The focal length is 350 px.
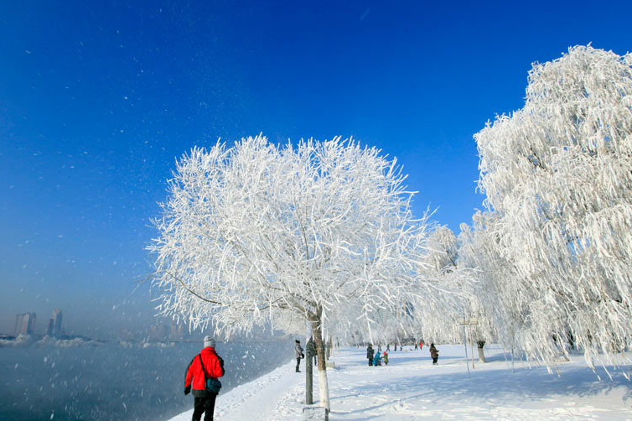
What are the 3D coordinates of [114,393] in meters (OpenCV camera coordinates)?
(-18.17, 16.48, 31.94)

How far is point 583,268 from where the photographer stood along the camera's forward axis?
841 centimetres

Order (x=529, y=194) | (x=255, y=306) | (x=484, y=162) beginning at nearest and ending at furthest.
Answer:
(x=255, y=306) → (x=529, y=194) → (x=484, y=162)

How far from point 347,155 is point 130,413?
2179 centimetres

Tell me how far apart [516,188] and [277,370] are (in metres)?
26.0

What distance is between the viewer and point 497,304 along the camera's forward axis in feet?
46.7

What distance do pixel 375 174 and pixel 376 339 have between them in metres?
3.96

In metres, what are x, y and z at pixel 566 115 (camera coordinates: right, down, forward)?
(6.63, -2.53, 9.44)

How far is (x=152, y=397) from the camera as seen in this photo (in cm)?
2752

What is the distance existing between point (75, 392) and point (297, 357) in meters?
26.3

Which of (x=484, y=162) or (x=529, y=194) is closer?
(x=529, y=194)

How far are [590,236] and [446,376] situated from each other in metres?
12.2

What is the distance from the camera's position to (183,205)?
8.79m

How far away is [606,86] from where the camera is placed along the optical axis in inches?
362

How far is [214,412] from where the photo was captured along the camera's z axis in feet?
33.7

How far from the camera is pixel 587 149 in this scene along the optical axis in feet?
29.6

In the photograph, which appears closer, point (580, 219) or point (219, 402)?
point (580, 219)

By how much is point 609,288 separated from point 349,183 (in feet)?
21.9

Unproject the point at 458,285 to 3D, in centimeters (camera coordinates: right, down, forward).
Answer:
(372, 196, 932)

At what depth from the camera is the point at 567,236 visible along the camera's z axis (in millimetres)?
9053

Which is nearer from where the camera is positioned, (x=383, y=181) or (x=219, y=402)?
(x=383, y=181)

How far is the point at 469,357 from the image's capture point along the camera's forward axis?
3239 centimetres

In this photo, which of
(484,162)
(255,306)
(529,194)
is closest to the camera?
(255,306)
